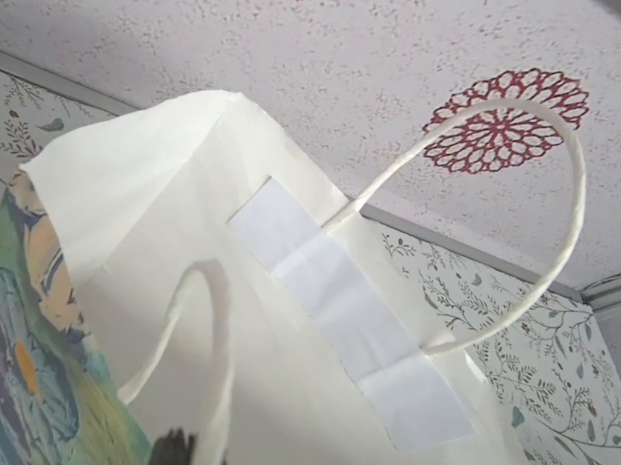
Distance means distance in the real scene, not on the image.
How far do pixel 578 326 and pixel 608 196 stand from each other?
218 mm

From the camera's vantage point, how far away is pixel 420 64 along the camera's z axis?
556 mm

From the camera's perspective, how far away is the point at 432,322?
25.0 cm

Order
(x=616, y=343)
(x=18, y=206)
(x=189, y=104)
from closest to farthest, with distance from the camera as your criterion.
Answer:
(x=18, y=206)
(x=189, y=104)
(x=616, y=343)

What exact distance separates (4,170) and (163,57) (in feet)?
0.647

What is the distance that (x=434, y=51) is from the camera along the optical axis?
543 mm

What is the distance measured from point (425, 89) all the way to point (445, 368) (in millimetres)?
398

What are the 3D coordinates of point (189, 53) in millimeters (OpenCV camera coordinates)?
(-126, -176, 496)

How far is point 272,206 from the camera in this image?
251mm

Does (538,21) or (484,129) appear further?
(484,129)

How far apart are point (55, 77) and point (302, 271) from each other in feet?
1.240

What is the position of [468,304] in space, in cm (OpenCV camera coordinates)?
(20.0, 8.6, 75.7)

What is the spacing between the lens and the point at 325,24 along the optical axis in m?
0.495

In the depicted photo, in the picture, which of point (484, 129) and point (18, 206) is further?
point (484, 129)

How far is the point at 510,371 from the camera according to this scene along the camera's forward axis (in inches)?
29.43

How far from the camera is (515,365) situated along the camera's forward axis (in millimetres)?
761

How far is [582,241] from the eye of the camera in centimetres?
89.3

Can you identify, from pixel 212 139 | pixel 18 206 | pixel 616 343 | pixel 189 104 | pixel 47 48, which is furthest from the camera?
pixel 616 343

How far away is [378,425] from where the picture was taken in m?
0.259

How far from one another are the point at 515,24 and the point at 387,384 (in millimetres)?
408

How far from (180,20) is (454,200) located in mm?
472

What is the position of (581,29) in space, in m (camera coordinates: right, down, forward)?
(0.253, -0.188, 0.545)

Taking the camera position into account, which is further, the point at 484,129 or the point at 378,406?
the point at 484,129
